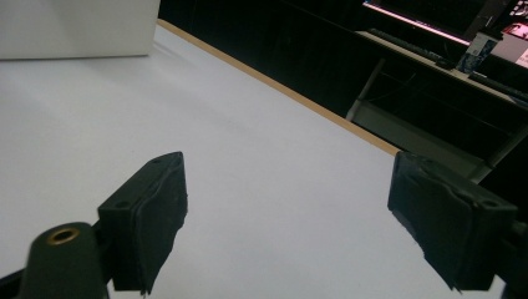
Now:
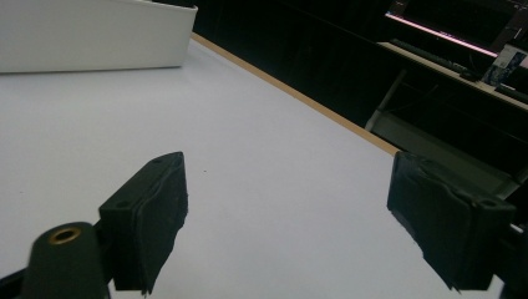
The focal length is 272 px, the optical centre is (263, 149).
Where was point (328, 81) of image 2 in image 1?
[308, 72]
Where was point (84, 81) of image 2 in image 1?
[33, 72]
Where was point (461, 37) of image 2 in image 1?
[436, 26]
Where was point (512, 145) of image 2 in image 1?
[484, 130]
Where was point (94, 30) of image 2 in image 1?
[40, 13]
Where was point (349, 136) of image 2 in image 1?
[328, 126]
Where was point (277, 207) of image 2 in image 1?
[251, 203]
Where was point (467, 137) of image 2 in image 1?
[443, 124]
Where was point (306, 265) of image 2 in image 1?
[283, 266]
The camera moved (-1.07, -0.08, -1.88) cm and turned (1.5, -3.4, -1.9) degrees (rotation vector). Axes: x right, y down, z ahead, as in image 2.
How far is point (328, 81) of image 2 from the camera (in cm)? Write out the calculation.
Match in image 1: (308, 72)
Lens distortion: small
Corrected for the turn = (308, 72) rotated by (-1.5, 3.4, 1.9) degrees = (327, 81)
Parallax in x = 327 - 328 = -1 px, too small to triangulate
Depth by eye ~ 182.9 cm
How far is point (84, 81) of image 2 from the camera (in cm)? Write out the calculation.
Match in image 1: (33, 72)
Lens distortion: small
Corrected for the turn = (33, 72) rotated by (-1.5, 3.4, 1.9) degrees = (63, 76)
Parallax in x = 63 - 84 = -21 px
Pixels from centre = 63 - 263 = -200 px
Depth = (focal length * move right - pixels from centre * move ahead) / parallax = (272 * (-1.07) - (-200) * (-1.88)) / (-21) = (-291.04 - 376) / (-21) = -667.04 / (-21) = 31.8 cm
